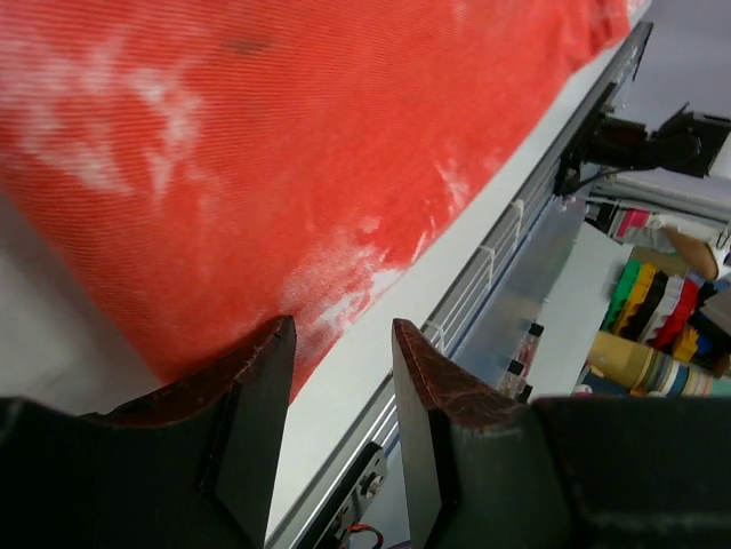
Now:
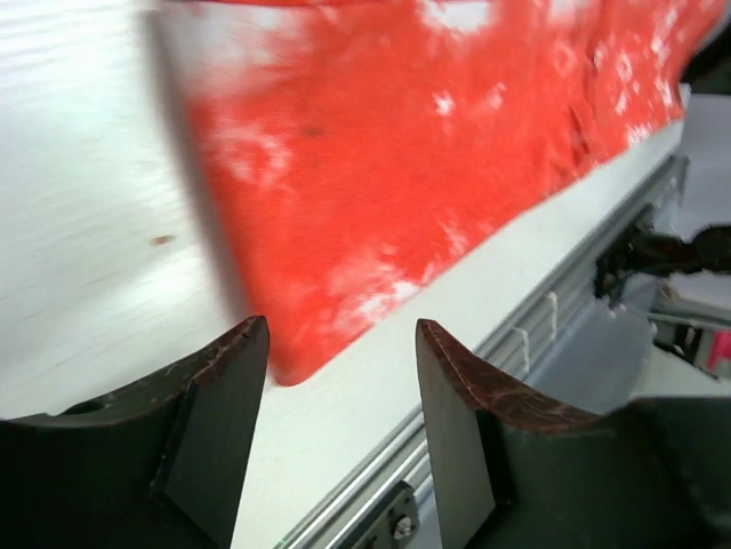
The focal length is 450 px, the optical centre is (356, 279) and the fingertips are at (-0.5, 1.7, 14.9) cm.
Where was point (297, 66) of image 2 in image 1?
out of view
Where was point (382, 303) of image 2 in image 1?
[351, 304]
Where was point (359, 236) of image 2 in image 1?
[329, 215]
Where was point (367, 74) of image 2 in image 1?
out of view
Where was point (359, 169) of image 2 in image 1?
[331, 105]
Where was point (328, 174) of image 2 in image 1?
[281, 127]
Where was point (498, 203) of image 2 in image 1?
[506, 120]
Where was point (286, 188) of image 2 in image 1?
[201, 176]
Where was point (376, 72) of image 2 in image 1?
out of view
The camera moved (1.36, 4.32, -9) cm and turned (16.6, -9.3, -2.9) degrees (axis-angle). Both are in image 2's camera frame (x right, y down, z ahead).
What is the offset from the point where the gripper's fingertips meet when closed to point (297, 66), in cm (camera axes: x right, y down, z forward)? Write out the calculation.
Same point in image 1: out of view, so can't triangulate
Depth ≈ 18.4 cm
Right of the camera = (x - centre x) · depth / focal length = (297 - 356) · 18.4 / 450 = -2.4 cm
Down from the camera = (y - centre y) · depth / focal length = (66 - 279) · 18.4 / 450 = -8.7 cm
From the fingertips = (right, down, depth) - fingertips = (-2.4, -8.7, 18.4) - (-0.5, 1.7, 14.9) = (-1.9, -10.4, 3.5) cm
Between the fingers? no
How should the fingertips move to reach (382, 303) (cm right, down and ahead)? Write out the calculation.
Same point in image 1: (351, 304)
Lens distortion: small
Corrected for the turn = (351, 304) rotated by (-16.6, 9.3, 2.9) degrees = (422, 444)
Shift in y = 444 - 303 = 141 px
Pixels from centre = 444 - 279 = 165 px
Depth = (focal length · move down - pixels from centre · move ahead) / shift = (450 · 4.32 - 165 · (-9)) / 141 = (1944 - (-1485)) / 141 = 3429 / 141 = 24.3 cm
Right of the camera = (x - centre x) · depth / focal length = (382 - 356) · 24.3 / 450 = 1.4 cm
Down from the camera = (y - centre y) · depth / focal length = (303 - 279) · 24.3 / 450 = 1.3 cm
From the fingertips = (right, down, depth) - fingertips = (1.4, 1.3, 24.3) - (-0.5, 1.7, 14.9) = (1.9, -0.4, 9.4) cm
Between the fingers? no
